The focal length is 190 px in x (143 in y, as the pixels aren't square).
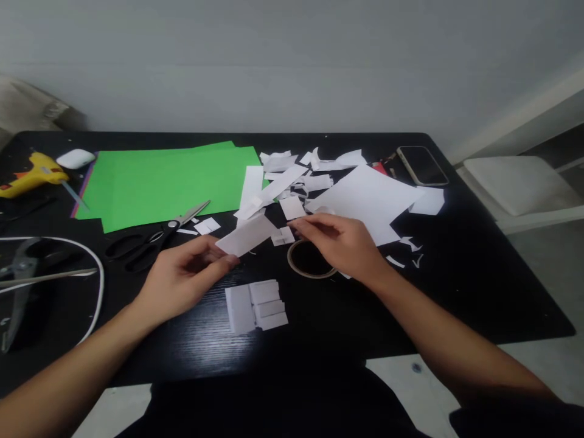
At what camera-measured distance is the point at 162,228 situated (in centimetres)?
30.8

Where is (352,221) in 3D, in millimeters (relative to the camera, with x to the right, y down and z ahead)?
(72, 4, 245)

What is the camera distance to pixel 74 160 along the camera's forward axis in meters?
0.336

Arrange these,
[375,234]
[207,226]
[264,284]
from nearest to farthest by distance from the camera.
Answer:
[264,284] < [207,226] < [375,234]

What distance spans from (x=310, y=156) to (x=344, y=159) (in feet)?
0.259

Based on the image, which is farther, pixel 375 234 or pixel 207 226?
pixel 375 234

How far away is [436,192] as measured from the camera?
41.3 cm

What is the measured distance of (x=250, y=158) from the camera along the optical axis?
0.436m

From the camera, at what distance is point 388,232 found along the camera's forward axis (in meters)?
0.386

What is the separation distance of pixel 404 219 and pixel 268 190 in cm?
28.8

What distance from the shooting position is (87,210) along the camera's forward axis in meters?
0.309

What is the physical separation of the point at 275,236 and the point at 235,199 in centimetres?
12.6

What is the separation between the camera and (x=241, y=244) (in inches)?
8.96

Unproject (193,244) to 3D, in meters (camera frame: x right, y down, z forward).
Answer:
(-0.109, 0.037, 0.205)

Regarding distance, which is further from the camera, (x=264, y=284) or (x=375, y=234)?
(x=375, y=234)

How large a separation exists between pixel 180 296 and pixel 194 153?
15.91 inches

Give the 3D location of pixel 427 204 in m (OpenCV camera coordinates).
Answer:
(0.266, -0.039, 0.414)

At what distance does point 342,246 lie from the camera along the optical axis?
0.232 metres

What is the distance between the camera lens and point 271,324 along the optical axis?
26.9cm

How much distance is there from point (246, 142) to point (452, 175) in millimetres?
629

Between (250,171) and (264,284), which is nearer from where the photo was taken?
(264,284)

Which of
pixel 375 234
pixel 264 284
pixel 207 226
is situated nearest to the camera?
pixel 264 284

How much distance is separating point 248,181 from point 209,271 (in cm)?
26.5
